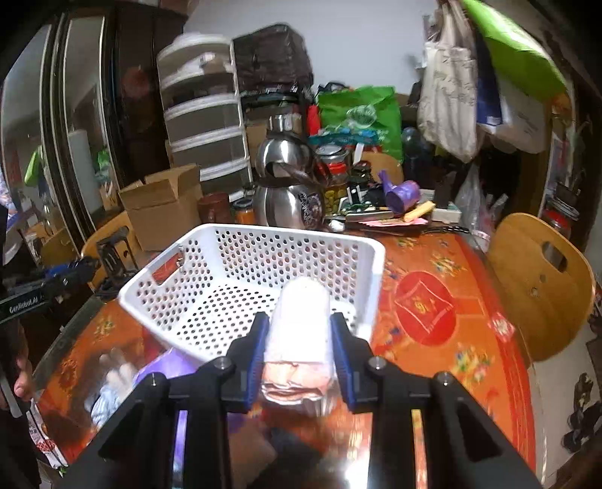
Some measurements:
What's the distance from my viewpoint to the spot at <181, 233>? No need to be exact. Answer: 0.52 meters, roughly.
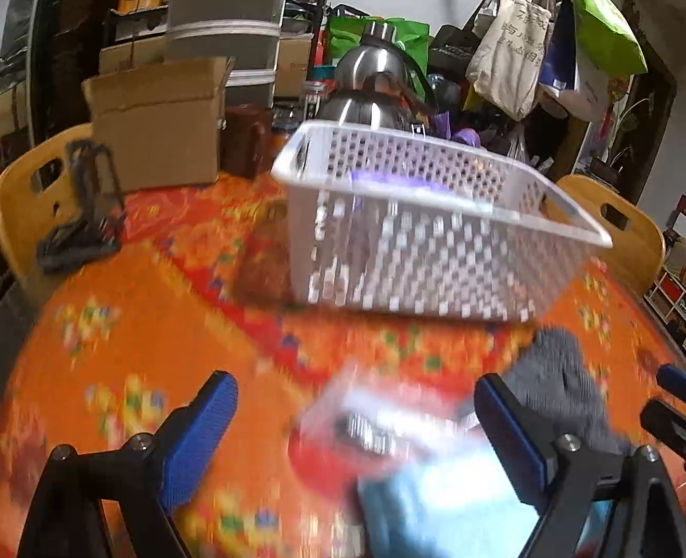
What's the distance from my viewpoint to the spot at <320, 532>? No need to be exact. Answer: 0.14 meters, roughly.
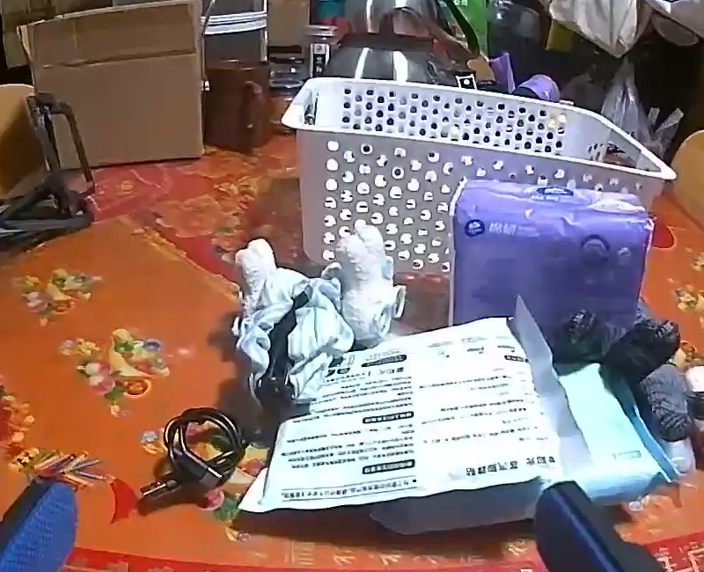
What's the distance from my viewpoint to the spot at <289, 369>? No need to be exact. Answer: 0.26 meters, roughly.
